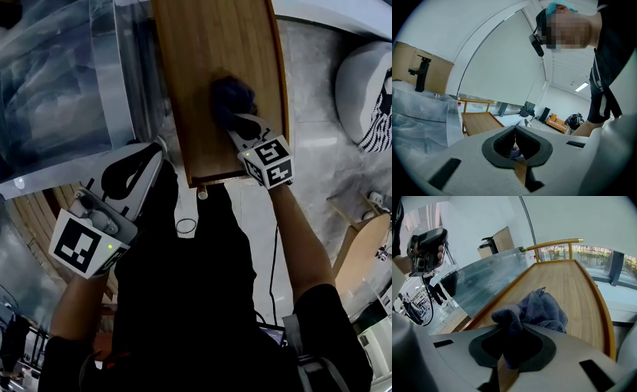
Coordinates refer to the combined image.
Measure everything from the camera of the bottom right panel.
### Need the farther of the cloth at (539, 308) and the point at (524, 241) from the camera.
point at (524, 241)

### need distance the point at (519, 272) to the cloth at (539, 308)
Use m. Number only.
0.356

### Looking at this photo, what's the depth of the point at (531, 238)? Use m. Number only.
0.516

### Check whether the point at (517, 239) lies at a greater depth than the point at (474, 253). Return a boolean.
False

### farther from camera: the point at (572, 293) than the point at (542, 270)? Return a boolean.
False

